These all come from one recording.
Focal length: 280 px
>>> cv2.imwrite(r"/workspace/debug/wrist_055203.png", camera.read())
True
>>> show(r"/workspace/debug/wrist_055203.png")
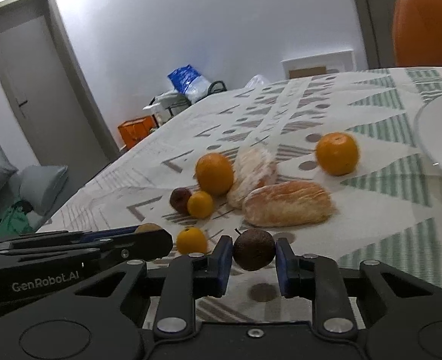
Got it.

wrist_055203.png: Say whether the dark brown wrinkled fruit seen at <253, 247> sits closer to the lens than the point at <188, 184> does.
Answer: Yes
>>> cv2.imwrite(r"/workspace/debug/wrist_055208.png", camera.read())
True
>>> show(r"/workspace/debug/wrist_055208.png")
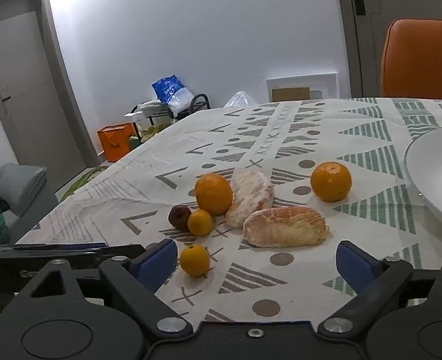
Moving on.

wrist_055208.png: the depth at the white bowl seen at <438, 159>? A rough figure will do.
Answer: Looks like 227mm.
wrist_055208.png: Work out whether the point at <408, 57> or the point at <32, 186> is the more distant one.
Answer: It's the point at <32, 186>.
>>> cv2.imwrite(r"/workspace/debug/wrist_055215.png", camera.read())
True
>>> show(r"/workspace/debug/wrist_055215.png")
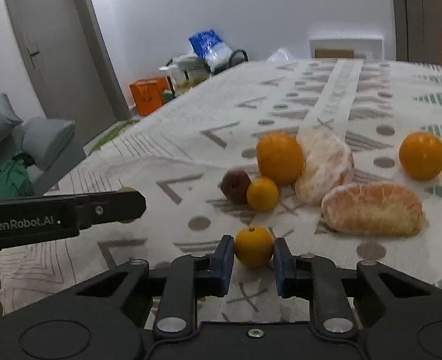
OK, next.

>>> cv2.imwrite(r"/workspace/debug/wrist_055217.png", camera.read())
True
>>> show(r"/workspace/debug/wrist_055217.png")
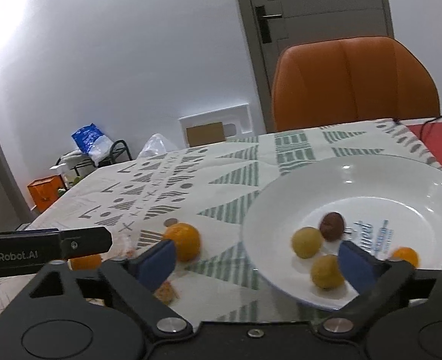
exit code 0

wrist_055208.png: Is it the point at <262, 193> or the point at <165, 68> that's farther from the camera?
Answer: The point at <165, 68>, by depth.
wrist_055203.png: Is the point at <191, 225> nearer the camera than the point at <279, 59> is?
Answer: Yes
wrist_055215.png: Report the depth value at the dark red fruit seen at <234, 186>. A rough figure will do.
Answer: Estimated at 218mm.
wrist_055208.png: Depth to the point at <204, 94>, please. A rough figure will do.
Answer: Maybe 1967mm.
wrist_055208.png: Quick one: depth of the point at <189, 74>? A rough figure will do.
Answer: 1986mm or so.
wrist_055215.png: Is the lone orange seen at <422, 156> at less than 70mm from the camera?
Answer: No
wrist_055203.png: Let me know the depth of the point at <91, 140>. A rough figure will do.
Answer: 2648mm.
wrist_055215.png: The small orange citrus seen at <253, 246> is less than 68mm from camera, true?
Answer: No
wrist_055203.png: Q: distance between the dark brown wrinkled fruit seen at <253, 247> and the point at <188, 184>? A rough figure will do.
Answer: I get 205mm.
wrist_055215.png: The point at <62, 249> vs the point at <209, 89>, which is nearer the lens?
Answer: The point at <62, 249>.
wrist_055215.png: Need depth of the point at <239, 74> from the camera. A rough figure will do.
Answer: Around 511mm.
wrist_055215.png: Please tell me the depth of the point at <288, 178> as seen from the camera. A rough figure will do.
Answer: Depth: 214mm.
